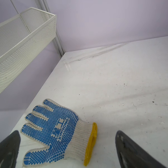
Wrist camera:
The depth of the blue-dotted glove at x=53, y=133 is 22 centimeters.
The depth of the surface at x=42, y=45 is 26 centimeters.
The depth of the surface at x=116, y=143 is 10 centimeters.
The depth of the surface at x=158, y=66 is 29 centimeters.
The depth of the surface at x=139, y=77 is 28 centimeters.
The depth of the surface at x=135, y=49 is 37 centimeters.
